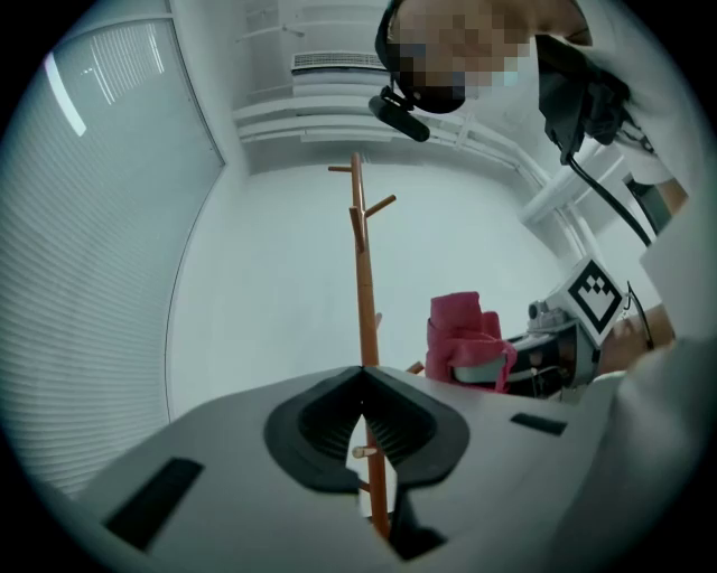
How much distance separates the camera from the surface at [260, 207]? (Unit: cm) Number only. 103.1
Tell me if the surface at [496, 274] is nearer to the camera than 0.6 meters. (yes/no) No
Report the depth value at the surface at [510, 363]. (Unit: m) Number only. 0.116
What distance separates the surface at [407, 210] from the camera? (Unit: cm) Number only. 106.2
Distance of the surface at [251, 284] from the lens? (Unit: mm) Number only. 849
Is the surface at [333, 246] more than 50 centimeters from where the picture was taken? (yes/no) Yes
